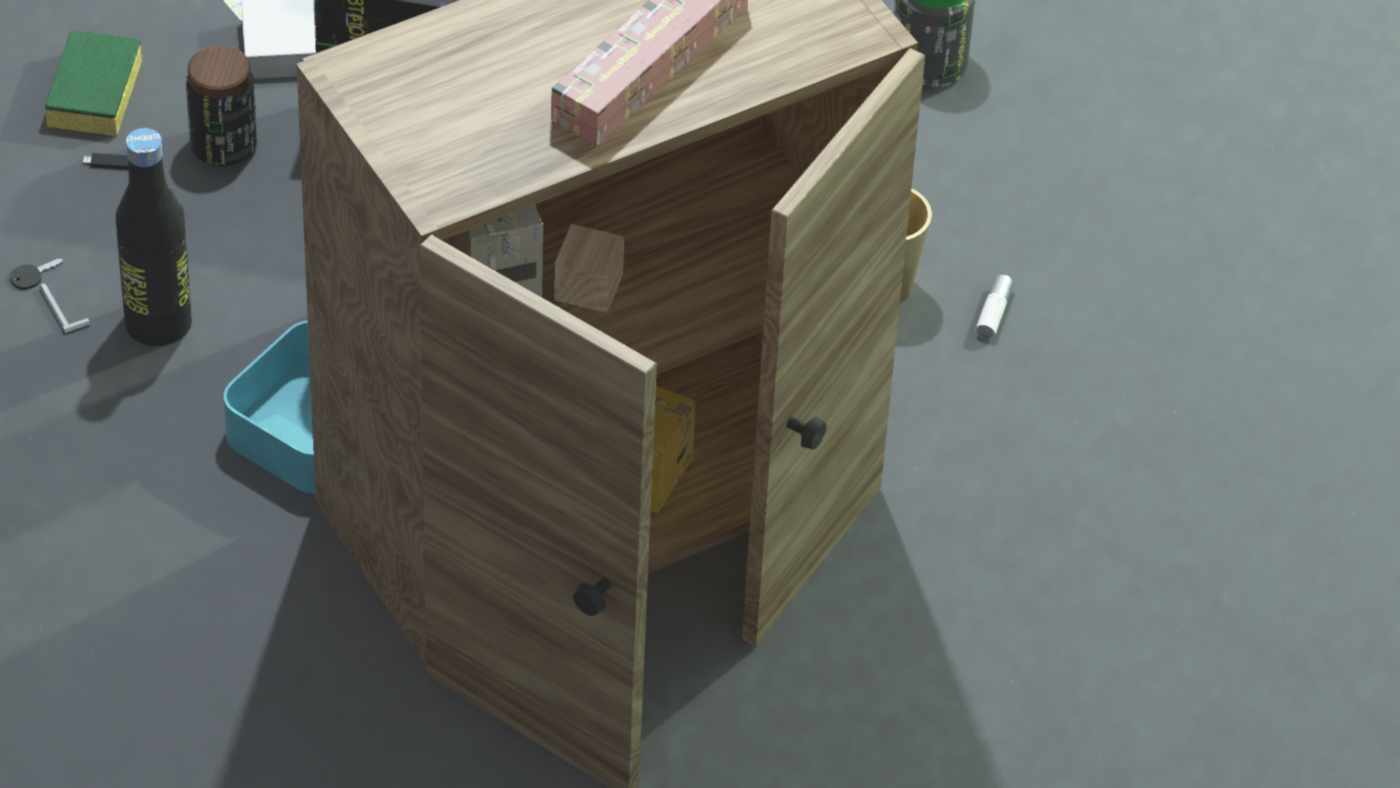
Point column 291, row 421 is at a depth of 3.99 meters.
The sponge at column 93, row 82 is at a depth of 4.23 meters.
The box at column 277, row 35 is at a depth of 4.27 meters.
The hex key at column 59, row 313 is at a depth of 4.07 meters.
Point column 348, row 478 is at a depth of 3.83 meters.
